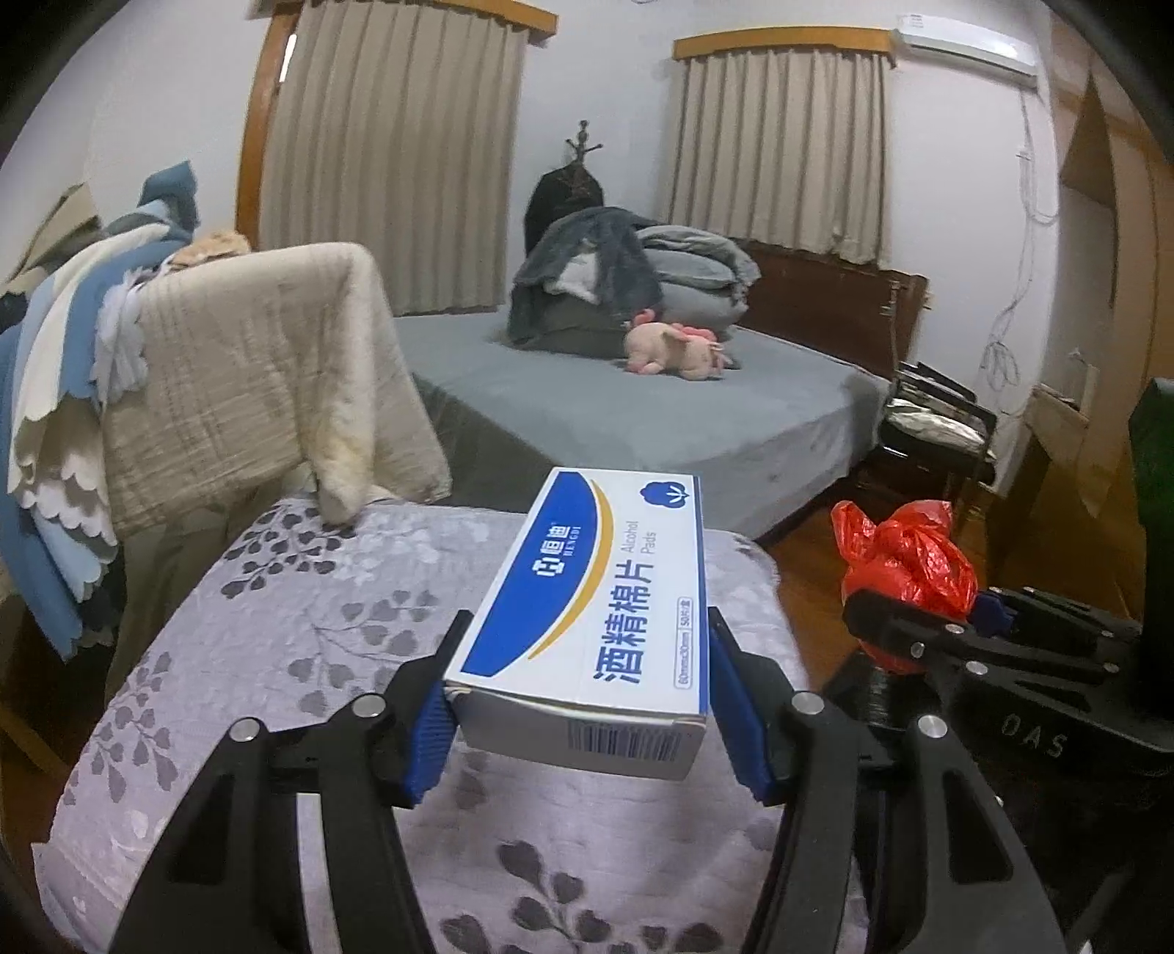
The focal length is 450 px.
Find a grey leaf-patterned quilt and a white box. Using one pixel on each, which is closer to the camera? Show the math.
Grey leaf-patterned quilt: pixel (523, 856), depth: about 19.4 cm
White box: pixel (580, 664), depth: about 9.0 cm
Depths: 9.0 < 19.4
Closer to the camera: white box
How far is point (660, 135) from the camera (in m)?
2.36
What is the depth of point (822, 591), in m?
1.19
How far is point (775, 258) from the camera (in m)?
2.15
